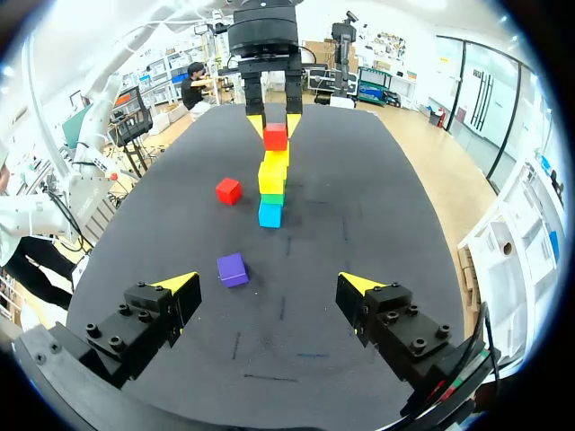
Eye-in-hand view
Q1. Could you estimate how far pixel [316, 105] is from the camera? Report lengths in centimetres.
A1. It's roughly 65.0 cm from the lens.

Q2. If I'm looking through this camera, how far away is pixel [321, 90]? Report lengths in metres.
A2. It's about 2.960 m away.

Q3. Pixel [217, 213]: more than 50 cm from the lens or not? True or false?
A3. False.

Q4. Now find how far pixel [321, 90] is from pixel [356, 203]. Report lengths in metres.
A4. About 3.529 m, straight-line.

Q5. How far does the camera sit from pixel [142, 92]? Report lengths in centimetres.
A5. About 214.8 cm from the camera.

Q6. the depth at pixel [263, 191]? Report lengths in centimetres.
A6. I'd estimate 24.5 cm.

